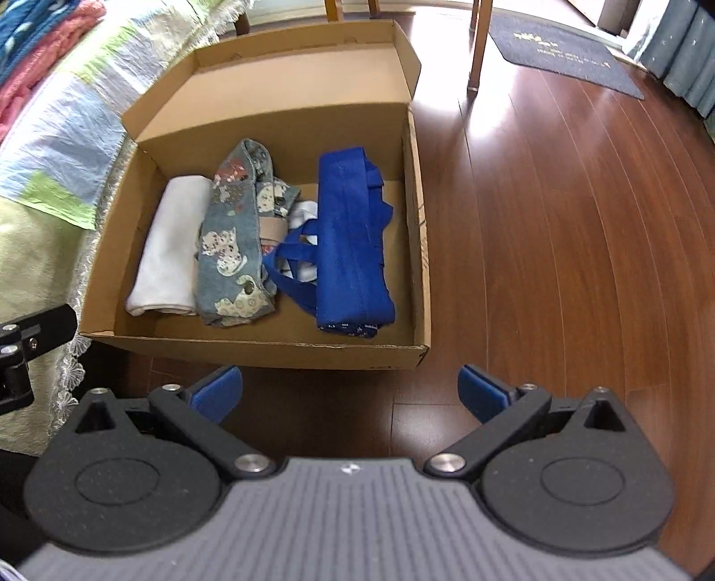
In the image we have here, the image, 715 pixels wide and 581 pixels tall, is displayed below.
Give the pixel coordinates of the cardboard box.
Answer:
[420,250]

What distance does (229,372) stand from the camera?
112mm

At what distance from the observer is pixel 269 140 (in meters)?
0.374

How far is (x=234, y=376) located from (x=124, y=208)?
1.226ft

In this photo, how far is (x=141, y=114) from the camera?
35.7 cm

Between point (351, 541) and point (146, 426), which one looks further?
point (146, 426)

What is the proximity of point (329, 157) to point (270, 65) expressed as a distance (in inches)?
7.72

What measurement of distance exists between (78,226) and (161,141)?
0.193 meters

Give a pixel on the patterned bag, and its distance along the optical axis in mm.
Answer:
(233, 242), 358 mm

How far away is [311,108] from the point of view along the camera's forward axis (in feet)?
1.101

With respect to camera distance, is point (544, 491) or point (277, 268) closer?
point (544, 491)

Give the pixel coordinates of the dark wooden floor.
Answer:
(581, 224)

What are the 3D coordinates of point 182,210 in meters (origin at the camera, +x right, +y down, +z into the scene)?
(-0.231, -0.112, 0.391)

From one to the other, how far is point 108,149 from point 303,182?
1.191 feet

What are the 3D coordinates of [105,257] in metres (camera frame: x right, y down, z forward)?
(-0.300, -0.045, 0.316)

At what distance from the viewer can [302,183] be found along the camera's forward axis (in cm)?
44.1

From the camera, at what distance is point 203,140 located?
36.5 cm

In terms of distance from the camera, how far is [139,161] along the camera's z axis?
1.201 feet

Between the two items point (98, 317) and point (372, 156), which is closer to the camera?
point (98, 317)

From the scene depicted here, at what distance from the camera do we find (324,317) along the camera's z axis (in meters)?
0.341
